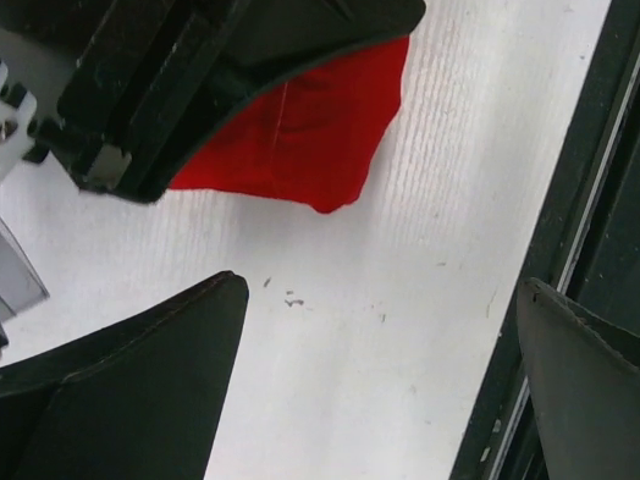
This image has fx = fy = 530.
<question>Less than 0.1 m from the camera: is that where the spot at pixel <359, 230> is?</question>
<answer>no</answer>
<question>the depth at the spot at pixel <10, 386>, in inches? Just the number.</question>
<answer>3.0</answer>
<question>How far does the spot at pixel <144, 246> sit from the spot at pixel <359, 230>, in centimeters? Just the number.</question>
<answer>9.3</answer>
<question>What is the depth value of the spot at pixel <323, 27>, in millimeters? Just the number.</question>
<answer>163</answer>
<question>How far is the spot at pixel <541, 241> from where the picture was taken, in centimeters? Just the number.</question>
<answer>25.2</answer>
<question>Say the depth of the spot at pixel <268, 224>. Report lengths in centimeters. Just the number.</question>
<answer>23.9</answer>
